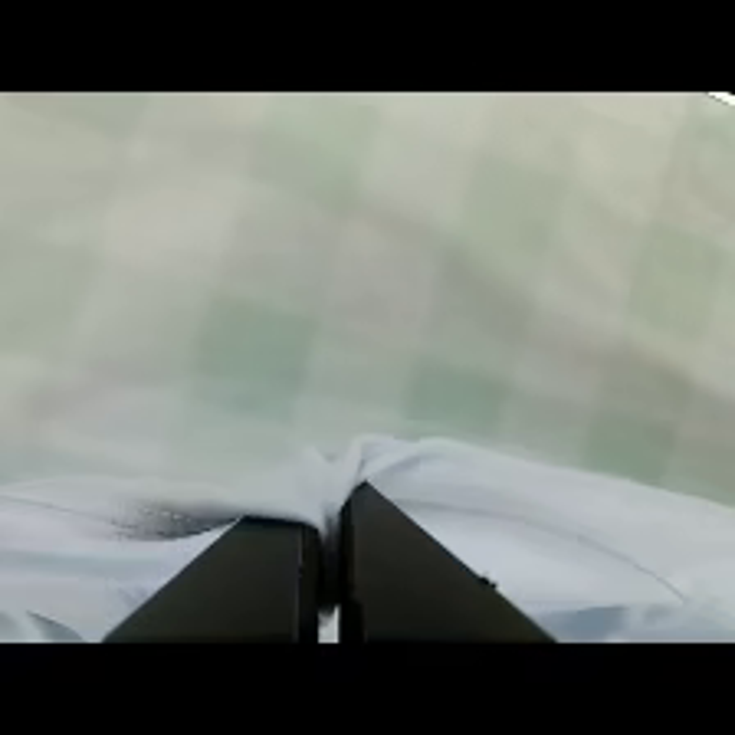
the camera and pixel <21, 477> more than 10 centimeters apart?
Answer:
Yes
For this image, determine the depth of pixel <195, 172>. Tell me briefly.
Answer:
Looks like 26.1 centimeters.
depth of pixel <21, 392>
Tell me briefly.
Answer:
Looks like 25.5 centimeters.
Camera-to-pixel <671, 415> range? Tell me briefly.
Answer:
31.3 centimeters or so.
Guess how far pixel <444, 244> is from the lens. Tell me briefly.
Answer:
The camera is 28.4 centimeters from pixel <444, 244>.
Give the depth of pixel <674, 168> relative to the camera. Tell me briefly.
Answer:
That's 30.2 centimeters.
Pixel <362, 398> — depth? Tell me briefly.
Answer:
Around 28.6 centimeters.
